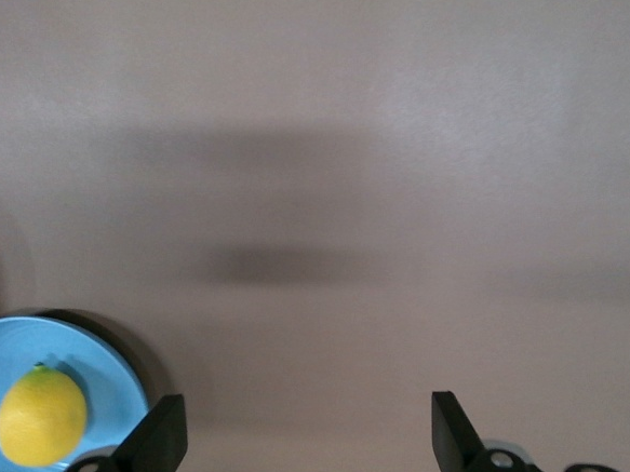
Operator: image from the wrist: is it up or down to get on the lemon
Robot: down
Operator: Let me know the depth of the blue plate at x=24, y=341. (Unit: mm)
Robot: 392
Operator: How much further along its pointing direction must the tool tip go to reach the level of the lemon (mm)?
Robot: 180
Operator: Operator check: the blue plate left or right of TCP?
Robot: left
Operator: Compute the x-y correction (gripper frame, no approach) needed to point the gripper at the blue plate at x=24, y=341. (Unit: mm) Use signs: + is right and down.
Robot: (-283, 57)
